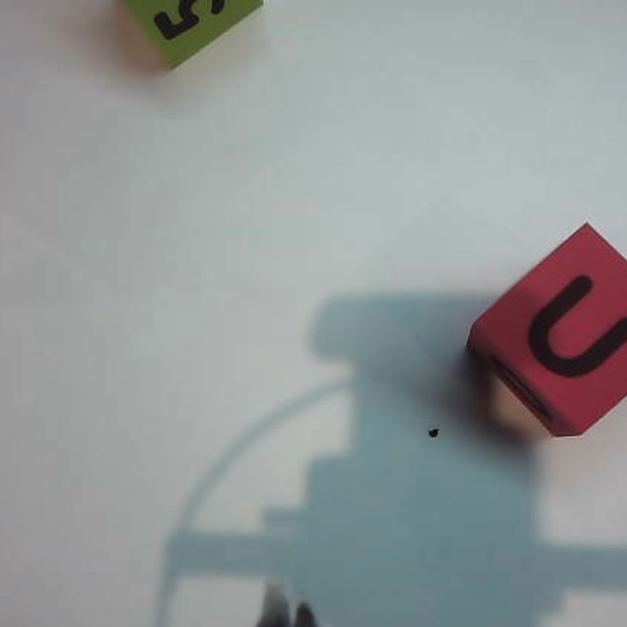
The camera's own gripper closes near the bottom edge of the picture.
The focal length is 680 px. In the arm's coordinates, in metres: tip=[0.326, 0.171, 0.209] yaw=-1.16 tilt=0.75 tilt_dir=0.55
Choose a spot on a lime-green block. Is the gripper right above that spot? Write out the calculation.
Lime-green block: pixel (180, 26)
Where the gripper would land: (389, 533)
Offset right in the image ≈ -0.088 m
Offset up in the image ≈ 0.208 m
Image right, in the arm's axes = (cos(yaw), sin(yaw)) = (cos(-1.16), sin(-1.16)) = (0.399, -0.917)
Image up, in the arm's axes = (-sin(yaw), cos(yaw)) = (0.917, 0.399)
Move = offset right × image right + offset up × image up = -0.088 × (0.399, -0.917) + 0.208 × (0.917, 0.399) = (0.156, 0.164) m
Target = tip + move = (0.326, 0.171) + (0.156, 0.164) = (0.482, 0.335) m
Length of the move = √(0.156² + 0.164²) = 0.226 m
Lined up (within 0.02 m)? 0.226 ≥ 0.02, so no
